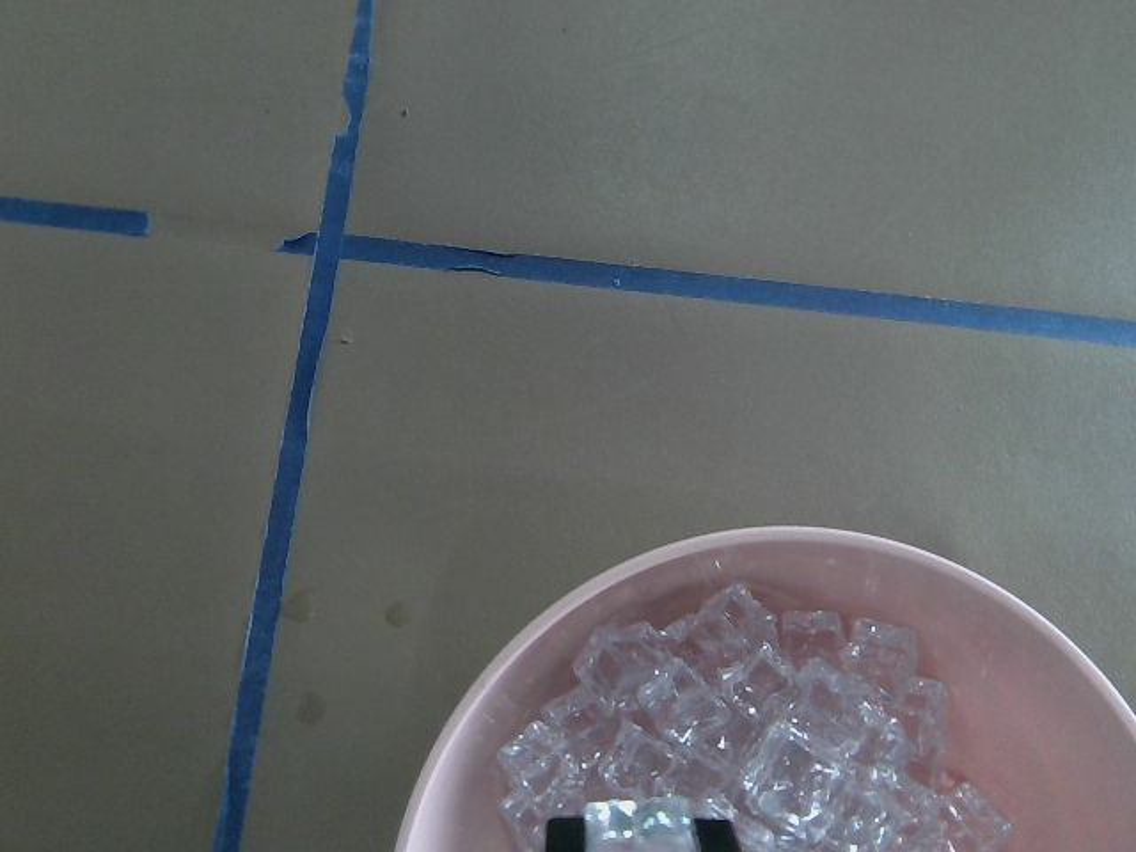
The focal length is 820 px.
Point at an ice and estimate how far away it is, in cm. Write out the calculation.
Location: (810, 634)
Edge pixels: (780, 639), (845, 639)
Apparent span = 845 - 780 = 65 px
Real span ~ 2.1 cm
Distance = focal length * real span / apparent span = 820 * 2.1 / 65 = 26.5 cm
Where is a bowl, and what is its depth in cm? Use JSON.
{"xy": [1042, 732], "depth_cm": 23.5}
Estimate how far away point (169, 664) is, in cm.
30.1
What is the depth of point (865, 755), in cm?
25.6
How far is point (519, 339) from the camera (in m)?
0.319
